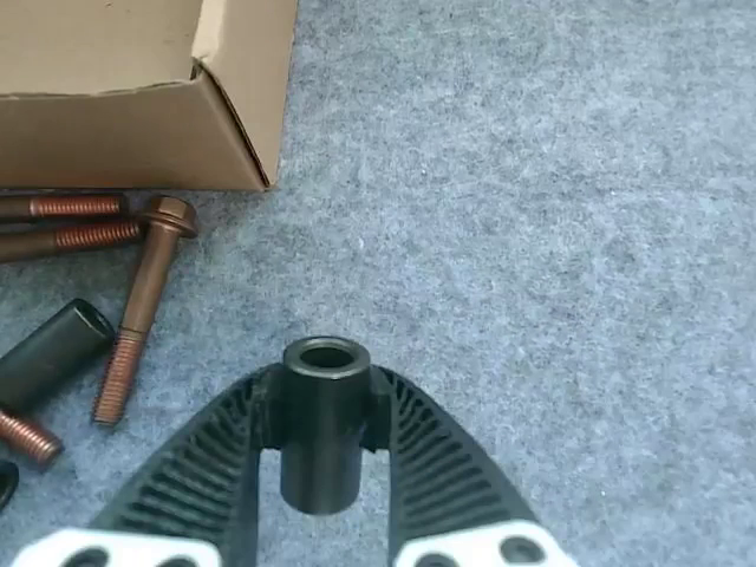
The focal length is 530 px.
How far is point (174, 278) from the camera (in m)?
0.18
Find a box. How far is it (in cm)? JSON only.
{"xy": [126, 93], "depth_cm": 13.1}
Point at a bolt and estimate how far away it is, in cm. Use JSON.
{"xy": [171, 217], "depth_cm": 17.2}
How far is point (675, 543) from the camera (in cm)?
14.8
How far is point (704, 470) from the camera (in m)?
0.15
